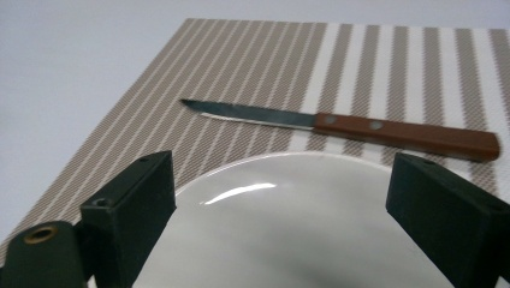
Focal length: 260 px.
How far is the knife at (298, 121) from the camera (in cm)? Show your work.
Real size ≈ 19.3 cm
Edges: (188, 107), (500, 149)
Size in pixels = sqrt((500 - 188)^2 + (149 - 107)^2) = 315 px
Distance from the camera = focal length * real size / size in pixels = 260 * 19.3 / 315 = 15.9 cm
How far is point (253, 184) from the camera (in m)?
0.15
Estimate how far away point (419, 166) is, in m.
0.08
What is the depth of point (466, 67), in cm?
18.6
